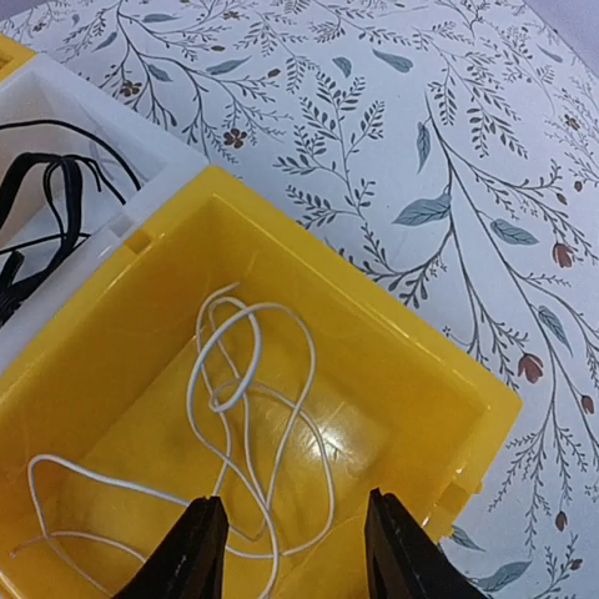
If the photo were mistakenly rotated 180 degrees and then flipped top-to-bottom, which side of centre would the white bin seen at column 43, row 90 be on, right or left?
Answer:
right
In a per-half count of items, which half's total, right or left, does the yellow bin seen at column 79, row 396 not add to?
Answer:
right
